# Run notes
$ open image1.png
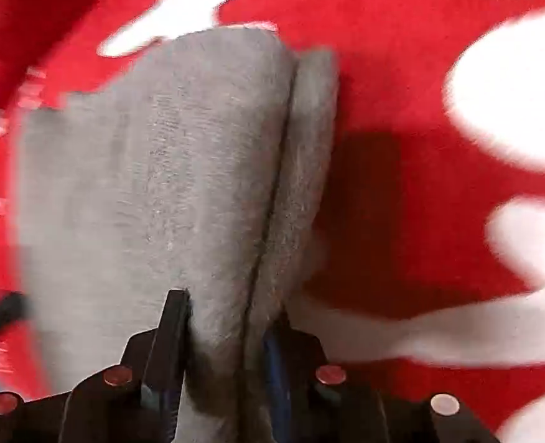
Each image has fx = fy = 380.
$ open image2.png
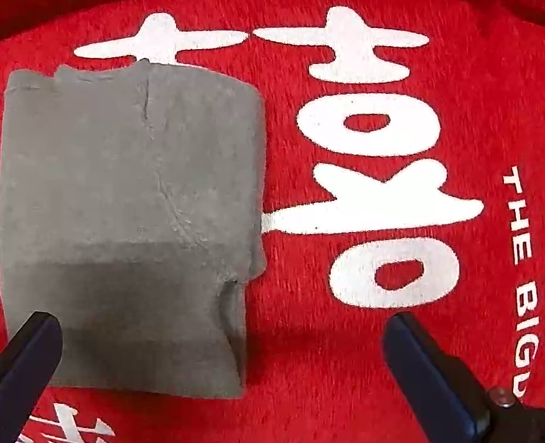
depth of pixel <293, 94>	371 millimeters
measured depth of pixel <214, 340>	292 millimeters
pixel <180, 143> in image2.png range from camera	325 millimeters
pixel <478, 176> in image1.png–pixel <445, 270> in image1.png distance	41 millimeters
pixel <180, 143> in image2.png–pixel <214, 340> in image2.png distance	171 millimeters
